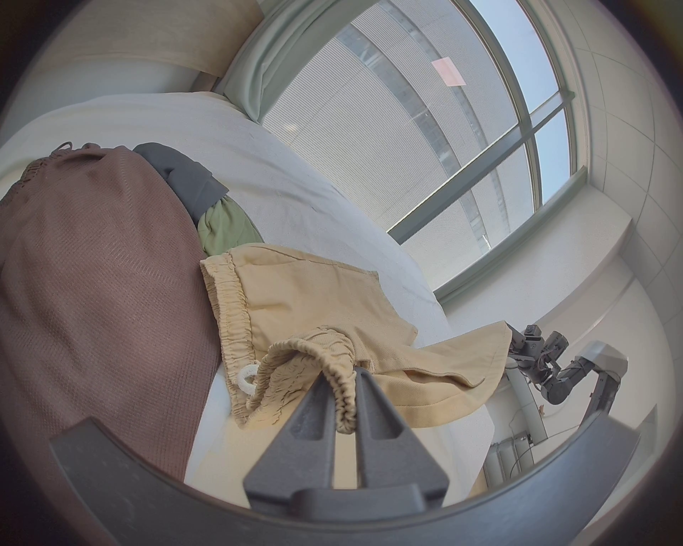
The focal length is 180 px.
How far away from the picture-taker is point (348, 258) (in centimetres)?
50.8

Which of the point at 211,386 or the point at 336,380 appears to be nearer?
the point at 336,380

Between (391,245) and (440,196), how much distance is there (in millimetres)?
645

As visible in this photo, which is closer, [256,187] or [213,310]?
[213,310]

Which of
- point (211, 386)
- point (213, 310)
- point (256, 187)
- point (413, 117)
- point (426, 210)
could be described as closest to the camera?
point (211, 386)

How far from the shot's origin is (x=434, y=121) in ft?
3.09

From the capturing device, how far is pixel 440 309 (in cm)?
118.8

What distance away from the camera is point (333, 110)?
0.85 meters

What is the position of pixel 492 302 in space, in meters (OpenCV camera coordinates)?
(1.634, 0.312, 1.644)

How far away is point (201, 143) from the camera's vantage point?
0.938 feet

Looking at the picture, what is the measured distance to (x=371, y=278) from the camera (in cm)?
52.4

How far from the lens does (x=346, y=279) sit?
400 mm

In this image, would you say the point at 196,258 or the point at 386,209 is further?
the point at 386,209

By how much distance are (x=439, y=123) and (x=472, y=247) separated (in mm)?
1294

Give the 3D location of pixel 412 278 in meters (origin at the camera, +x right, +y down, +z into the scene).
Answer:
(0.419, 0.027, 1.051)

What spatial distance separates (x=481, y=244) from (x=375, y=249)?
1.66 meters

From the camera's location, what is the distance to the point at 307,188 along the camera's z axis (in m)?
0.62

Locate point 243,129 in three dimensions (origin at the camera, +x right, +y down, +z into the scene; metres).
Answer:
(-0.368, -0.540, 0.528)

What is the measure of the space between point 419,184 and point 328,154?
0.74 metres

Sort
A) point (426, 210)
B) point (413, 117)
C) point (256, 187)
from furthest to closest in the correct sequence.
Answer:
point (426, 210) > point (413, 117) > point (256, 187)

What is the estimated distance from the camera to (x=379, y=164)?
1.13m

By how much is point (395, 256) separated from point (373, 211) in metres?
0.53

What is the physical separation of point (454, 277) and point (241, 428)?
224.1 cm
